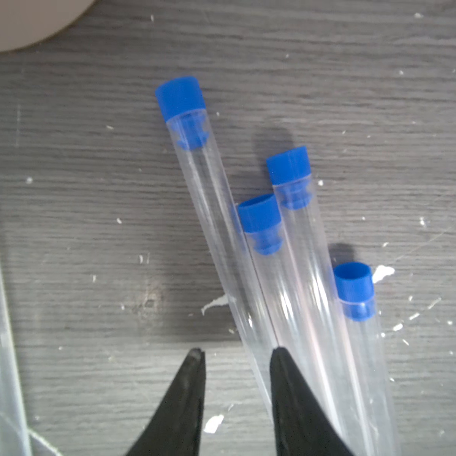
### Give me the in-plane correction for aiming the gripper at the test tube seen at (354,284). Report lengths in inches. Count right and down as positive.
[2.0, -0.8]

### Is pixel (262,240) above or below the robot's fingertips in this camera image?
above

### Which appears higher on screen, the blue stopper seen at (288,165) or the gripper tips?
the blue stopper seen at (288,165)

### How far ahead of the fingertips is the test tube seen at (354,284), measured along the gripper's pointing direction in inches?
0.7

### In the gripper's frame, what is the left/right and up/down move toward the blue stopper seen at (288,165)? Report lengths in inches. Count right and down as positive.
[0.8, -2.5]

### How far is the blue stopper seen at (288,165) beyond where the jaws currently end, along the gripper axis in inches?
1.0

